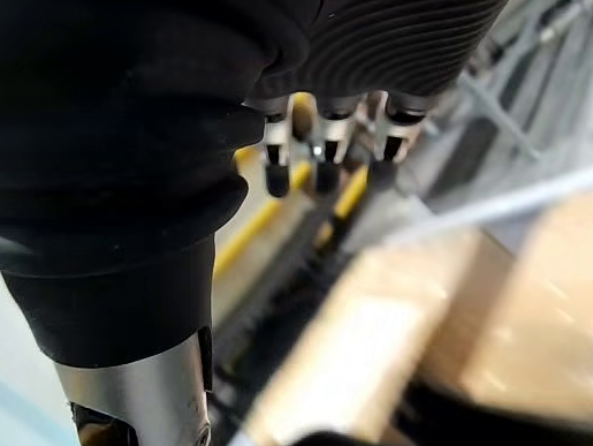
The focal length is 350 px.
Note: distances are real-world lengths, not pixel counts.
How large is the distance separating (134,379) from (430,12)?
8.7 centimetres

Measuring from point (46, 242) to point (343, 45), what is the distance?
0.218 ft

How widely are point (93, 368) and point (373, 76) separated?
0.087 meters

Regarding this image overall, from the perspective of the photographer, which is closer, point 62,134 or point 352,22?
point 62,134

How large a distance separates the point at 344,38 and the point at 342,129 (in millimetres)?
79

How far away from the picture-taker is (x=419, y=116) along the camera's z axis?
135mm

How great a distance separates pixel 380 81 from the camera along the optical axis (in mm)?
91

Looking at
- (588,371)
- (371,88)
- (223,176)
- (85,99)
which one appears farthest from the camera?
(588,371)

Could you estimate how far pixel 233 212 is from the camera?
65 millimetres

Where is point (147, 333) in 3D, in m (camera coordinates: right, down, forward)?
(-0.026, 0.019, 0.059)

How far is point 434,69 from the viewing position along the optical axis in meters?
0.088

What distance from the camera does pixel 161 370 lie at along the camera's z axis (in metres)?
0.062

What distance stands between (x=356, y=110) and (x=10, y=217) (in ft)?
0.410

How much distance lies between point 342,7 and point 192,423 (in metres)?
0.086

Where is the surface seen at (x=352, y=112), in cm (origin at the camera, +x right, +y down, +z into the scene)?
(2.2, -4.3, 13.7)

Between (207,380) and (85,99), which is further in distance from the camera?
(207,380)

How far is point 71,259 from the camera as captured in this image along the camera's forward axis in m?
0.048

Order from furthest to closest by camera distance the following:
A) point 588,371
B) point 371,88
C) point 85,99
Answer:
point 588,371 → point 371,88 → point 85,99

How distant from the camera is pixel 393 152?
0.521 feet

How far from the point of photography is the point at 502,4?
7.0 centimetres

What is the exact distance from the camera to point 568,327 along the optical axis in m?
0.168

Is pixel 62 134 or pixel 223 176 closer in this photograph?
pixel 62 134

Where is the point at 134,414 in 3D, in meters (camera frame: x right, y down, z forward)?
(-0.030, 0.036, 0.063)
